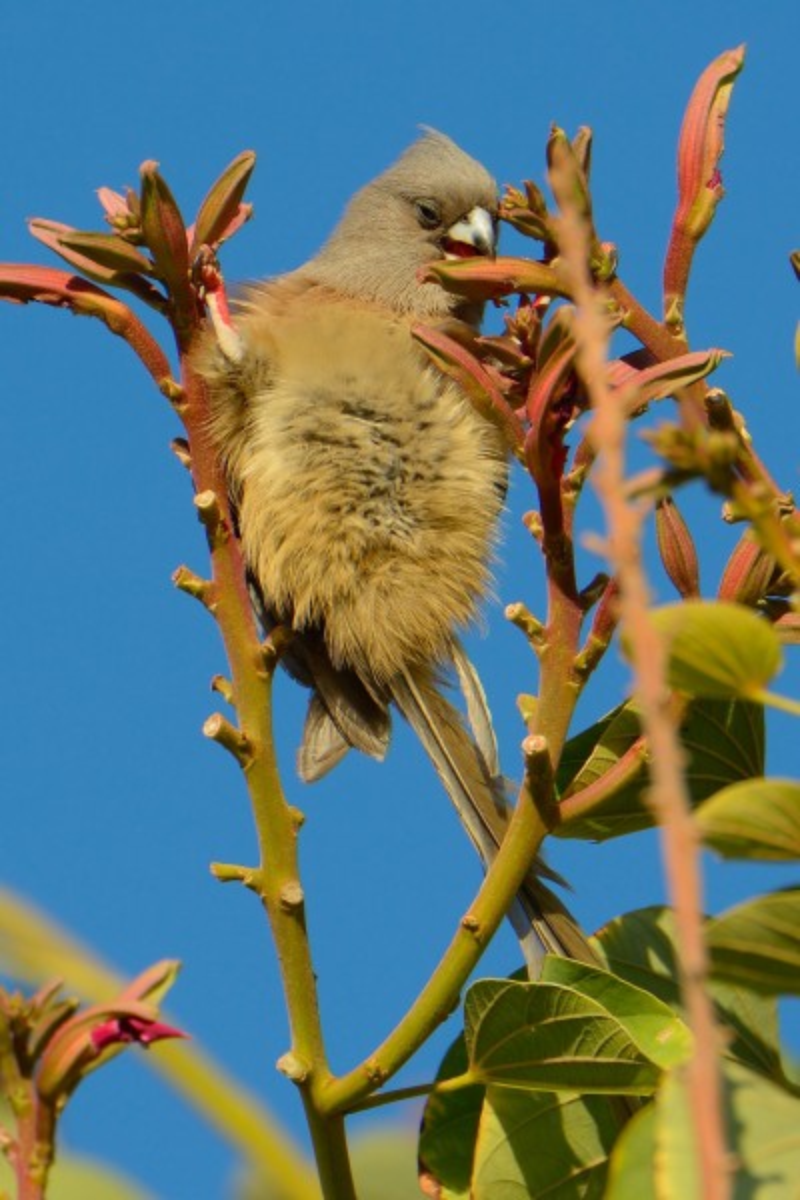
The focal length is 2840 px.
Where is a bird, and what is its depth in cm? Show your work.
Pixel: (375, 489)
Edge pixels: (351, 201), (531, 957)
Apparent size = √((531 − 351)² + (957 − 201)²) = 777 px
True size ≈ 31.0 cm
Distance = focal length × true size / apparent size = 2840 × 31.0 / 777 = 113.3 cm
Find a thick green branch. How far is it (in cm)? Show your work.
Pixel: (459, 947)
Edge pixels: (347, 1111), (547, 747)
Apparent size = √((547 − 347)² + (1111 − 747)²) = 415 px
True size ≈ 12.0 cm
Distance = focal length × true size / apparent size = 2840 × 12.0 / 415 = 82.1 cm
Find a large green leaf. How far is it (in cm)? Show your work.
Pixel: (707, 765)
Edge pixels: (563, 797), (763, 725)
Apparent size = √((763 − 563)² + (797 − 725)²) = 213 px
True size ≈ 6.6 cm
Distance = focal length × true size / apparent size = 2840 × 6.6 / 213 = 88.0 cm
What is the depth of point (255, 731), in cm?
86.7
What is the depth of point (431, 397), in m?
1.147
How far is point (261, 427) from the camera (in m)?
1.127
